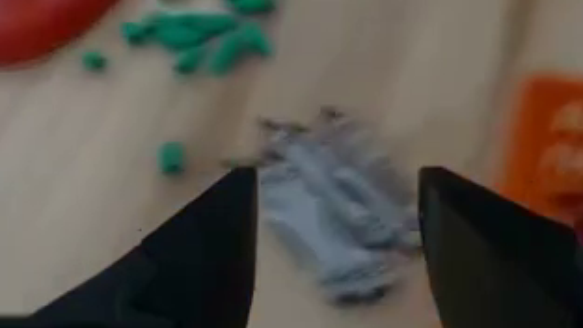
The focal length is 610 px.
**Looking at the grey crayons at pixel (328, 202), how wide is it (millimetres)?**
62mm, roughly.

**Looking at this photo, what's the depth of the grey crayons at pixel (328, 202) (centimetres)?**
27.2cm, roughly.

